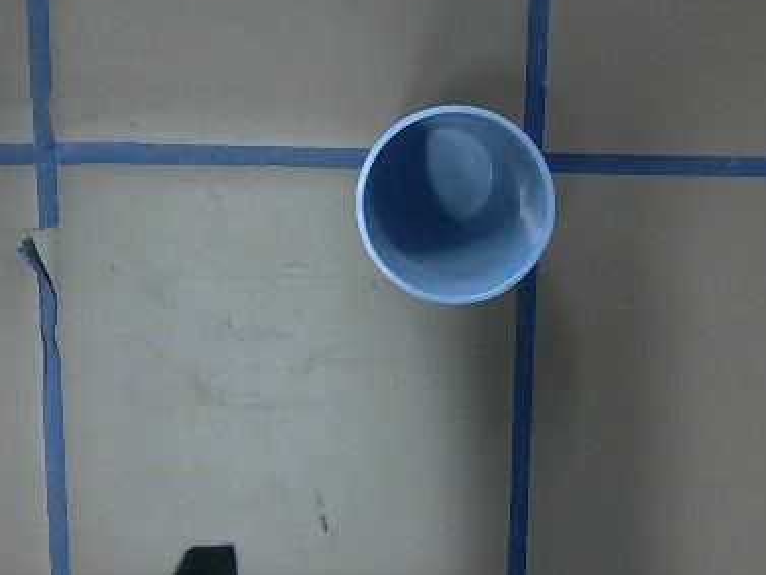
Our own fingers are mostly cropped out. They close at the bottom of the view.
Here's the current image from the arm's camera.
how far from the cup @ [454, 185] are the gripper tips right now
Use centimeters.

I estimate 32.5 cm.

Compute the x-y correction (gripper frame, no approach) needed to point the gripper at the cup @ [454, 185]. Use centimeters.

Move 1.0 cm to the left and 4.4 cm up.

